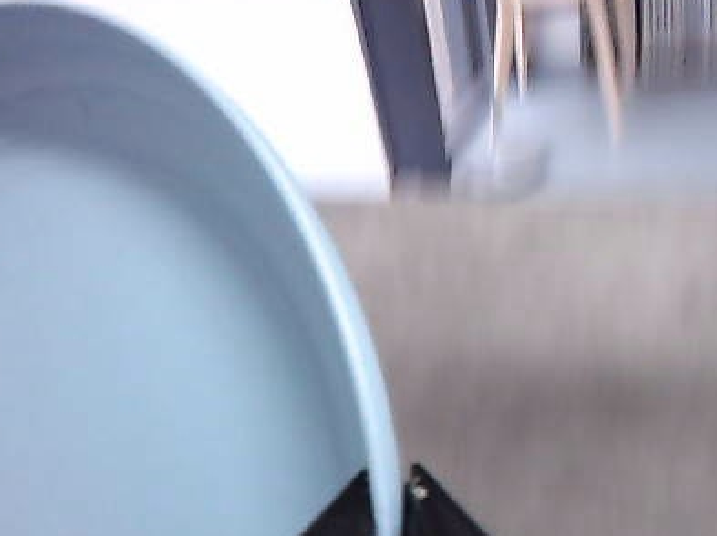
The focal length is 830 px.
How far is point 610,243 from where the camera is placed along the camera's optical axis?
0.751 m

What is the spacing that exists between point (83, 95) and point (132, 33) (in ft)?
0.070

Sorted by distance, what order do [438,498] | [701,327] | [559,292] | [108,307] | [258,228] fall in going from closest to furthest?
[438,498]
[258,228]
[108,307]
[701,327]
[559,292]

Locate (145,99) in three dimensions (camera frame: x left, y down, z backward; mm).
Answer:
(43, -34, -174)

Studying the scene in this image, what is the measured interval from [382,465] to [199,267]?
0.235 feet

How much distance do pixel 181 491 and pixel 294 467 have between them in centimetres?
2.8

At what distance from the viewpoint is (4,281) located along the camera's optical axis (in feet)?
0.640

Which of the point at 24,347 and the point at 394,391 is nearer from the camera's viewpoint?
the point at 24,347

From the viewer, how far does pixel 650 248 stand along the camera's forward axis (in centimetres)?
73.2

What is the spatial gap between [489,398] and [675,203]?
329 millimetres

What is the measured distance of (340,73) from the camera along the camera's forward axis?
1490 millimetres

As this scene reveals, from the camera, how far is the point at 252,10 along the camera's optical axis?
1.245m

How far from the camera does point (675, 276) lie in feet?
2.250

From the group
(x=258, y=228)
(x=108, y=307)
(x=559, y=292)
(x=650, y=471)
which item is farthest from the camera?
(x=559, y=292)

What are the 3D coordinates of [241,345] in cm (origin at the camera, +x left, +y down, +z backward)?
(2.4, 1.6, -16.9)

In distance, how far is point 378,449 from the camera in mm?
121

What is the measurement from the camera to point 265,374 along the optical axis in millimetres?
165

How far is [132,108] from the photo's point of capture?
177 mm

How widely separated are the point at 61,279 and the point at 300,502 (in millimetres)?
76

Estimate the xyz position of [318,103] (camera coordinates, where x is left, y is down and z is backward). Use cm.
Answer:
(6.7, -27.6, -141.8)

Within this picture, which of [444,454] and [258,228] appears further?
[444,454]

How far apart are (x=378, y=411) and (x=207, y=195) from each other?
0.219ft

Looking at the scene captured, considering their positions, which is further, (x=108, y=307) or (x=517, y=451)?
(x=517, y=451)
